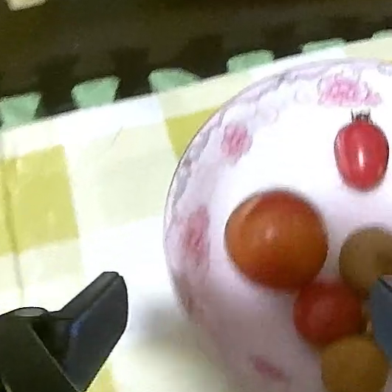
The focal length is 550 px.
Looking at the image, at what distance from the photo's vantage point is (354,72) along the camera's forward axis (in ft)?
0.88

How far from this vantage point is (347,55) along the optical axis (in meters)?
0.31

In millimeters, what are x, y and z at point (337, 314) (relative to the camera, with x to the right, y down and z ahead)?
(55, 47, 208)

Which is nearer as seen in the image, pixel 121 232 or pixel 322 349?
pixel 322 349

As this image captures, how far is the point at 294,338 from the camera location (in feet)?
0.73

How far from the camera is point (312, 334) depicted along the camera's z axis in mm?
209

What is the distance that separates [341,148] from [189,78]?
0.10 m

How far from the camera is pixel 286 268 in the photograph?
0.21 metres

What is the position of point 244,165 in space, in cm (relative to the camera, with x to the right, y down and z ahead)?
(2.3, -1.4, 26.2)

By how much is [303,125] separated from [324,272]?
77mm

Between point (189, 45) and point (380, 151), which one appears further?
point (189, 45)

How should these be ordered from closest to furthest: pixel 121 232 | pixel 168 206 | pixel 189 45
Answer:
1. pixel 168 206
2. pixel 121 232
3. pixel 189 45

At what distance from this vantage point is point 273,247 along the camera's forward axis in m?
0.21

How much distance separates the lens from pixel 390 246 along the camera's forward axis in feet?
0.72

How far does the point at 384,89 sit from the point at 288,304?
12.2 cm

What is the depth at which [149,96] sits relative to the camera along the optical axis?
306 millimetres

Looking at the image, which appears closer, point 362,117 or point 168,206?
point 168,206

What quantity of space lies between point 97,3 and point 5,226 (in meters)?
0.12

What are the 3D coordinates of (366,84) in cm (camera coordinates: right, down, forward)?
(8.7, -5.7, 26.9)

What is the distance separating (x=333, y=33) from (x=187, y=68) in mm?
92

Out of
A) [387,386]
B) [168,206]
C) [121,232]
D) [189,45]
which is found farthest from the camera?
[189,45]

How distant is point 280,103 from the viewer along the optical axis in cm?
26.8

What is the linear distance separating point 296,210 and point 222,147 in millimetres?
58
